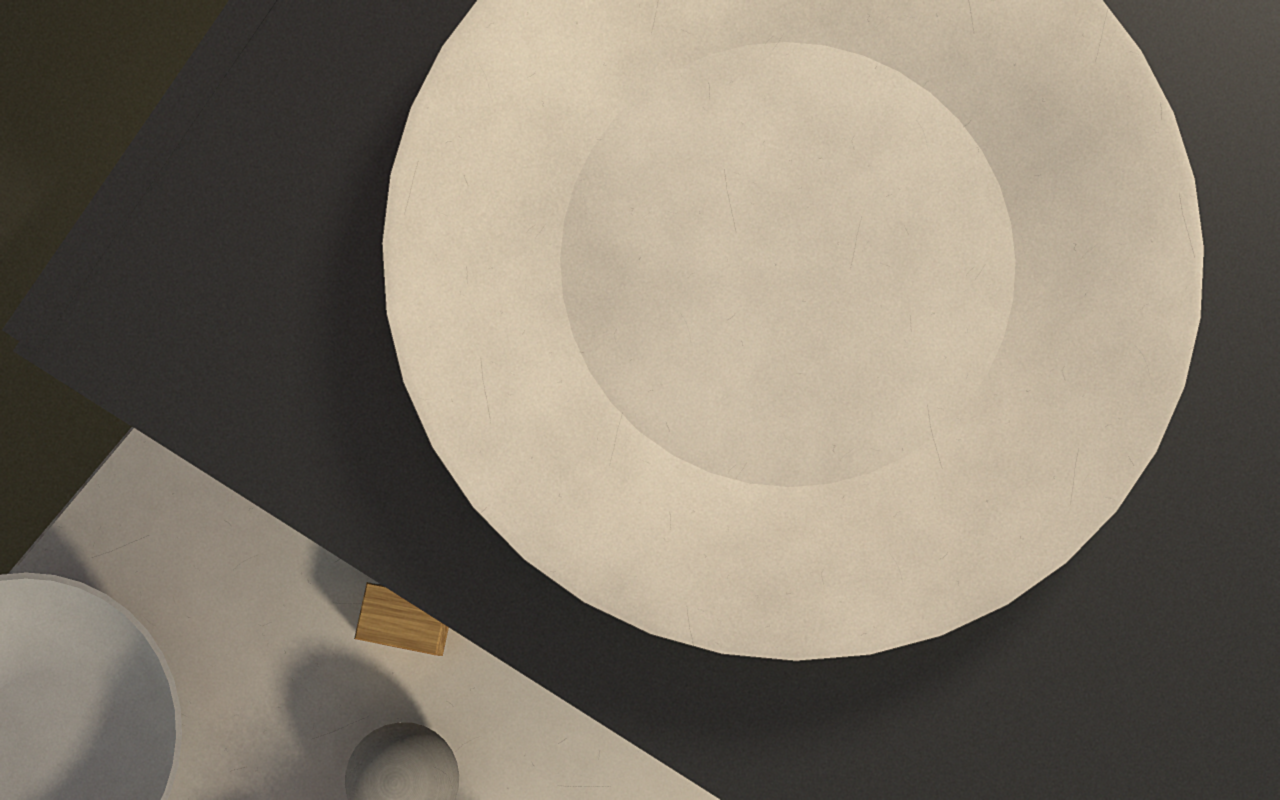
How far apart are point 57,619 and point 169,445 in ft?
1.411

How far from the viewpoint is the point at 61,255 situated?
0.536 m

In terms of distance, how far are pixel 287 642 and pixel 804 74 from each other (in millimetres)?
505

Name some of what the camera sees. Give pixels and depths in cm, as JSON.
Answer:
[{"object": "block", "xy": [398, 623], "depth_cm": 89.7}, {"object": "ball", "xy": [402, 765], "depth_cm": 86.3}]

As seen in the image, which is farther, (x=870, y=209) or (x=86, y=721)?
(x=86, y=721)

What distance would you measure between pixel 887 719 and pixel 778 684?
1.30 inches

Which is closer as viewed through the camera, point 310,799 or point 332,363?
point 332,363

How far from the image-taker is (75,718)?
917 mm

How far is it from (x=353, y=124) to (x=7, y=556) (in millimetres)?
1002

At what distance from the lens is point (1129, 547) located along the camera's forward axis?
1.716 feet

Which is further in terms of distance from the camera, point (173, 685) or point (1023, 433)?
point (173, 685)

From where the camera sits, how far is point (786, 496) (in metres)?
0.520

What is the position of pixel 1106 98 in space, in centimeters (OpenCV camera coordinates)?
(13.8, -8.9, 52.5)

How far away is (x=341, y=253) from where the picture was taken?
53.6cm

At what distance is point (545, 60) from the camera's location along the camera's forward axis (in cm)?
53.2

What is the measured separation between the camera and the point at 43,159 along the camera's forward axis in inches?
40.65

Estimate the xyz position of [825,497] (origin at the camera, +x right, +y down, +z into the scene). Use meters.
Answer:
(0.054, 0.029, 0.520)

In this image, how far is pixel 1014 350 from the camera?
52.6cm
